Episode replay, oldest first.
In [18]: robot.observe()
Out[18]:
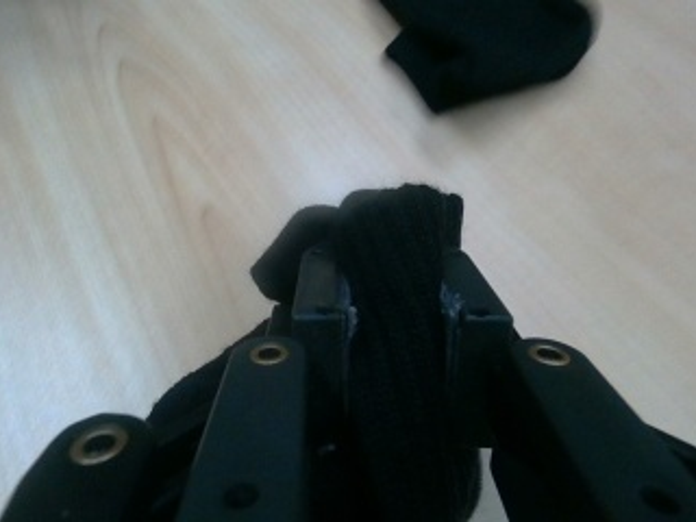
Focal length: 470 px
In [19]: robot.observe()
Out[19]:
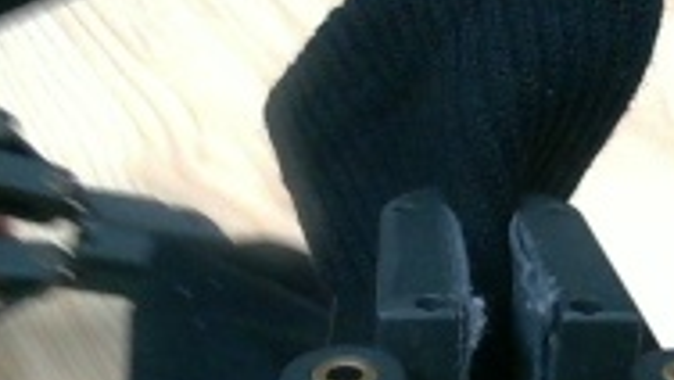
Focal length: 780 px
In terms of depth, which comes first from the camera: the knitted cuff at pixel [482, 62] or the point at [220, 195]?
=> the knitted cuff at pixel [482, 62]
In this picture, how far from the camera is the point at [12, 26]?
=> ~46.8 cm
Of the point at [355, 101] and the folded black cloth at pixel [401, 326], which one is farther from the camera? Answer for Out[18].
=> the point at [355, 101]
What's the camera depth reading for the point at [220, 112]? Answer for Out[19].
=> ~37.0 cm
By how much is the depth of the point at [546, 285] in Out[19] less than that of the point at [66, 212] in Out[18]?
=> 7.9 cm
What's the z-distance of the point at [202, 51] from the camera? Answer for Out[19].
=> ~41.1 cm
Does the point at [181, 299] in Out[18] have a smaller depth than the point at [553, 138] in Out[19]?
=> no
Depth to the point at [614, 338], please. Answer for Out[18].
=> ~16.2 cm
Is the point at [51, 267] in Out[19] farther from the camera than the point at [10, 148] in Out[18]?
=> yes
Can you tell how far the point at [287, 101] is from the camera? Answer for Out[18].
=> ~19.9 cm
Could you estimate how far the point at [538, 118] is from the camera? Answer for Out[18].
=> ~21.3 cm
